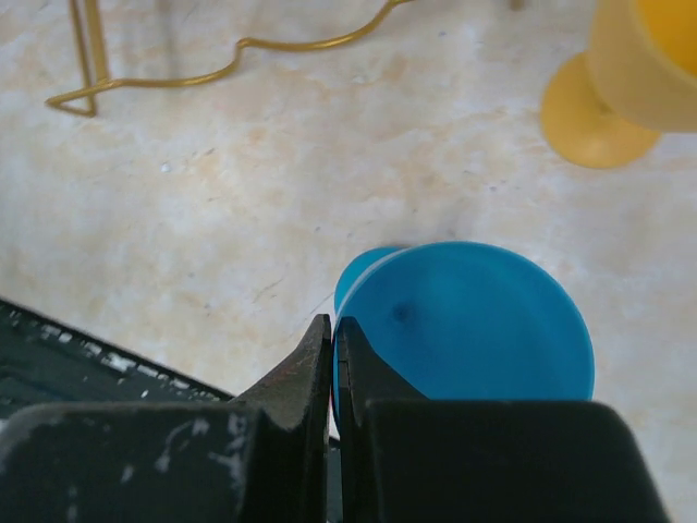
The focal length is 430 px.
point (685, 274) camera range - 27 cm
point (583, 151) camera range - 27 cm
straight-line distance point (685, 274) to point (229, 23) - 36 cm
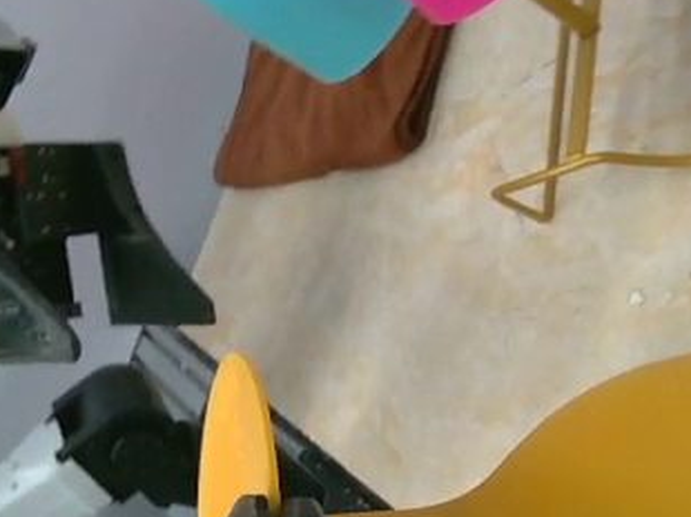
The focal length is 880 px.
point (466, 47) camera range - 60 cm
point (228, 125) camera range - 90 cm
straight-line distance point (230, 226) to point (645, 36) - 44 cm
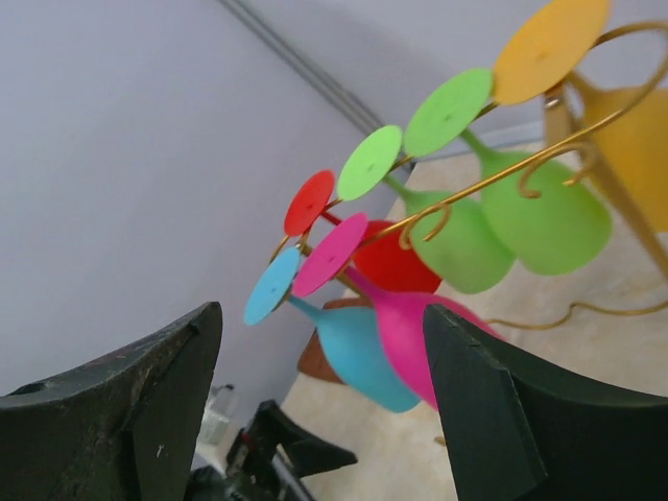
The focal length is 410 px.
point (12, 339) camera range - 68 cm
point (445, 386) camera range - 12 cm
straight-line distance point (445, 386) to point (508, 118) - 76 cm
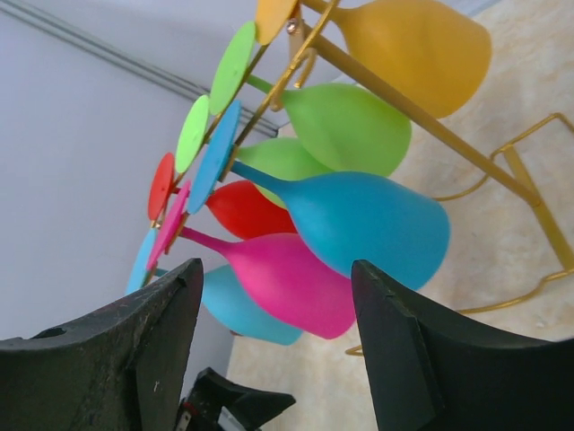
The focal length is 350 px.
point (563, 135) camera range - 37 cm
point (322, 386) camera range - 56 cm
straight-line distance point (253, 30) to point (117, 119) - 69 cm
